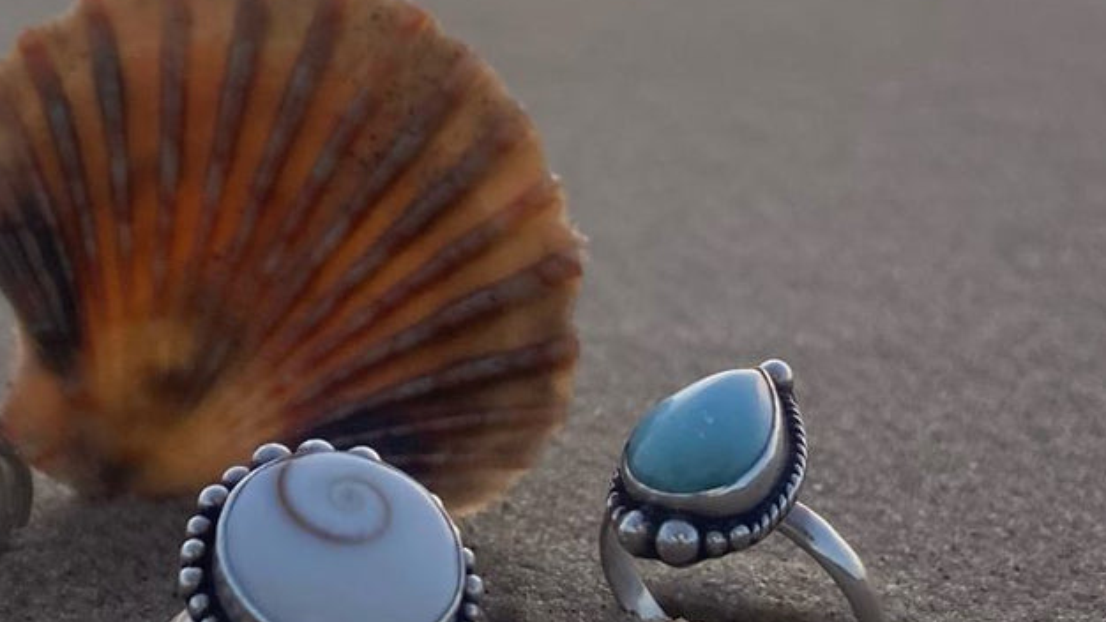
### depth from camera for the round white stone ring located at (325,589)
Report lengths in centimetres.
18.0 centimetres

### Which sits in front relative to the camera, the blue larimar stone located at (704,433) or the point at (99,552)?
the blue larimar stone located at (704,433)

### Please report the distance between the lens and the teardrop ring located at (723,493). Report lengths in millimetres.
189 millimetres

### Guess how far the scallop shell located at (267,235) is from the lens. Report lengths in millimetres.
221 millimetres

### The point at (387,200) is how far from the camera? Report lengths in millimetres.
219 millimetres

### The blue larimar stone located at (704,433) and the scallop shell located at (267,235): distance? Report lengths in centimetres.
4.6 centimetres

